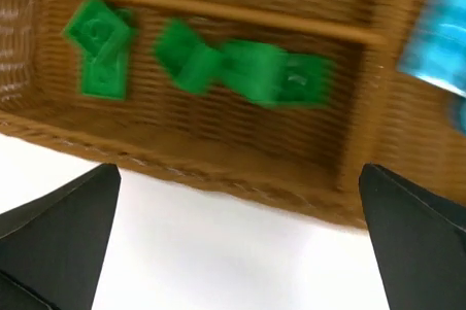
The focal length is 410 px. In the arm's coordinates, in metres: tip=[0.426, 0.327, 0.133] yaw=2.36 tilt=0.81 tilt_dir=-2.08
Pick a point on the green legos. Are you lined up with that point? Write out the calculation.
Green legos: pixel (250, 68)
Going straight down, the gripper lands at: (293, 129)
Gap right in the picture ≈ -0.018 m
Gap up in the picture ≈ 0.041 m
Picture right, in the arm's axes = (cos(yaw), sin(yaw)) = (cos(2.36), sin(2.36)) = (-0.710, 0.704)
Picture up, in the arm's axes = (-sin(yaw), cos(yaw)) = (-0.704, -0.710)
Move = gap right × picture right + gap up × picture up = -0.018 × (-0.710, 0.704) + 0.041 × (-0.704, -0.710) = (-0.016, -0.042) m
Goal = tip + move = (0.426, 0.327) + (-0.016, -0.042) = (0.410, 0.285) m
Length of the move = √((-0.016)² + (-0.042)²) = 0.045 m
Lined up (within 0.02 m)? 0.045 ≥ 0.02, so no
